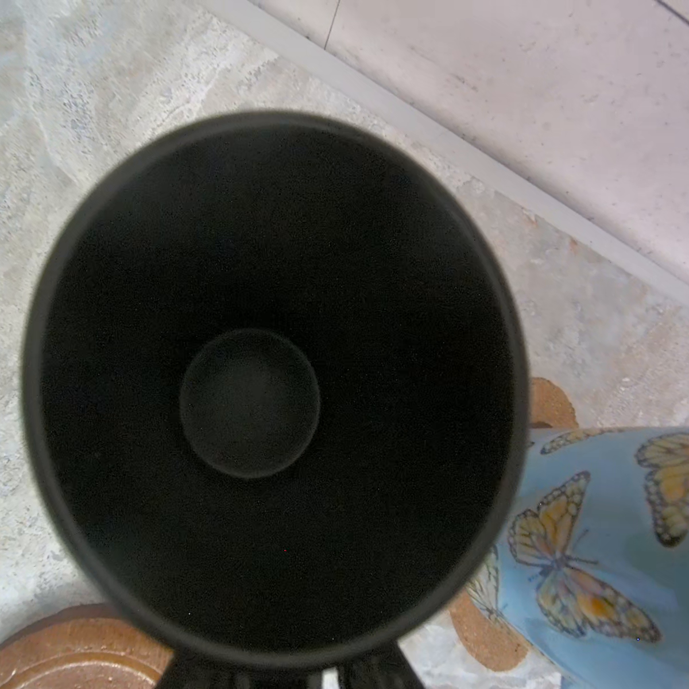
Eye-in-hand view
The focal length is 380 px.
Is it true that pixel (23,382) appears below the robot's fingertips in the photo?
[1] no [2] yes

1

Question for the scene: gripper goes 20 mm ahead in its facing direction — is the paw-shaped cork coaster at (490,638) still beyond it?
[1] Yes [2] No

1

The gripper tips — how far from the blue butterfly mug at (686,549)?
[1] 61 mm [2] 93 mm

2

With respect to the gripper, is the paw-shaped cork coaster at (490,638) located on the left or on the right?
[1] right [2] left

1

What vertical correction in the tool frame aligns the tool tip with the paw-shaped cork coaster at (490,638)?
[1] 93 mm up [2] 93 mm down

2

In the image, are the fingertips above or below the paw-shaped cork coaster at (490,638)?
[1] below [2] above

2

